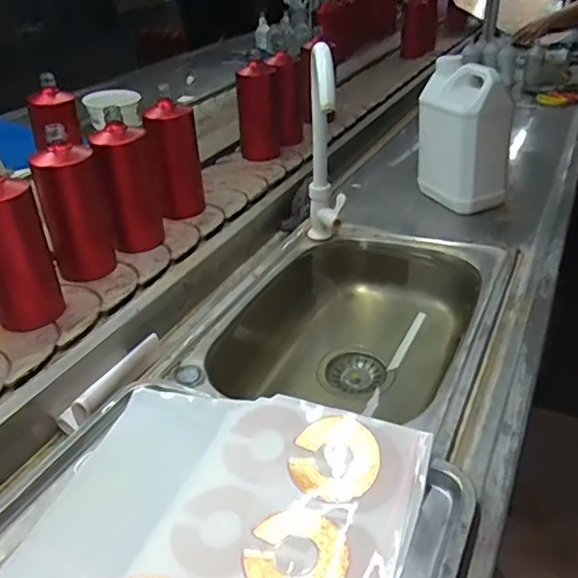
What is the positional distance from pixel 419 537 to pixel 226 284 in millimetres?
537

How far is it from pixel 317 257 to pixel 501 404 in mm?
437

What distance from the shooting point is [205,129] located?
1460 millimetres

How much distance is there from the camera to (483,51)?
6.205ft

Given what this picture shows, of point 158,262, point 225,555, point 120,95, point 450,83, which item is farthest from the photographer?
point 120,95

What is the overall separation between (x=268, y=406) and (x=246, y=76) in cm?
80.9

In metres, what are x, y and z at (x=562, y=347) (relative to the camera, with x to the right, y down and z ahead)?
(0.915, 0.196, 1.966)

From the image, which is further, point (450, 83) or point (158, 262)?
point (450, 83)

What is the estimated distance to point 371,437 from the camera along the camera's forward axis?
21.49 inches

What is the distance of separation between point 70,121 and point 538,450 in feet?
3.652

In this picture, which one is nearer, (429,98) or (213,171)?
(429,98)

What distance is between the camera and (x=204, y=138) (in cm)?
142.1

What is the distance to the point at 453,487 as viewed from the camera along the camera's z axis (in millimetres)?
504

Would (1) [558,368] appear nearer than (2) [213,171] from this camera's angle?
No

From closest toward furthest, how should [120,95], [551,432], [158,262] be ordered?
[158,262], [551,432], [120,95]

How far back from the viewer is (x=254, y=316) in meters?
1.925

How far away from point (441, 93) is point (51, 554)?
2.835 ft

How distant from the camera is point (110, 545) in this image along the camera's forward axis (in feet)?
1.656

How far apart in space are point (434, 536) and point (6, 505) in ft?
1.247

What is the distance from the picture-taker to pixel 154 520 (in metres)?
0.523

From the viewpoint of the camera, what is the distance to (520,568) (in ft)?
3.441

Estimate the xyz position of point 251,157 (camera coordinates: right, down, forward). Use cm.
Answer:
(-7.9, -28.0, 124.7)

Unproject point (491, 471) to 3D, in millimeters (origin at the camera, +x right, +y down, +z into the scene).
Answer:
(180, 162, 521)
